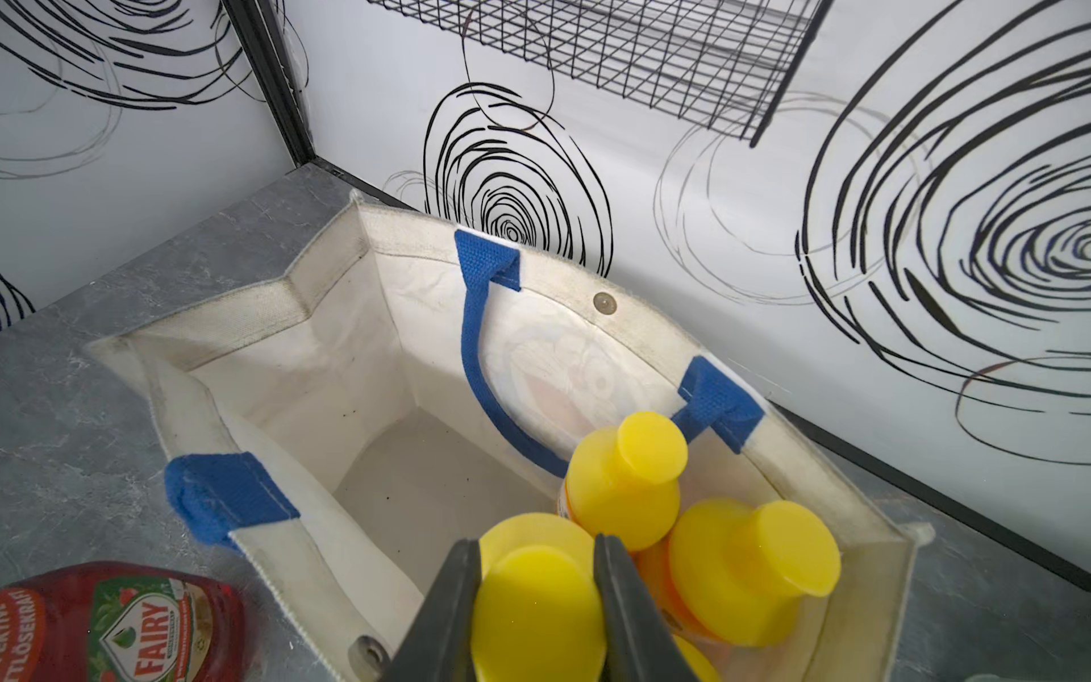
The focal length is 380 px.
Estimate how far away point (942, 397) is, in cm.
35.8
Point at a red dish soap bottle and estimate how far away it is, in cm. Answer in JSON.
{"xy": [104, 621], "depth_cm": 20.4}
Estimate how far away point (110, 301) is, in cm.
46.2
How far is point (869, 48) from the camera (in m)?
0.252
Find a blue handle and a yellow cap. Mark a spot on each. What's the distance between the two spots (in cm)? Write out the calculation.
Blue handle: pixel (721, 406), depth ≈ 17.2 cm
Yellow cap: pixel (653, 450), depth ≈ 14.8 cm
Difference in the image plane ≈ 4.0 cm
Depth difference = 17.2 - 14.8 = 2.4 cm
Total distance = sqrt(difference in the image plane^2 + depth difference^2) = sqrt(4.0^2 + 2.4^2) = 4.7 cm
